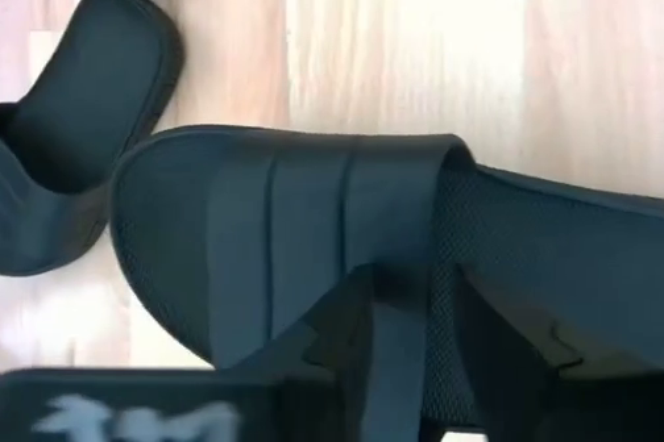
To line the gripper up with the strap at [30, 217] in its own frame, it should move 10.4 inches left and 2.5 inches down.
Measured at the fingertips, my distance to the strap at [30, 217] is 13.1 inches.
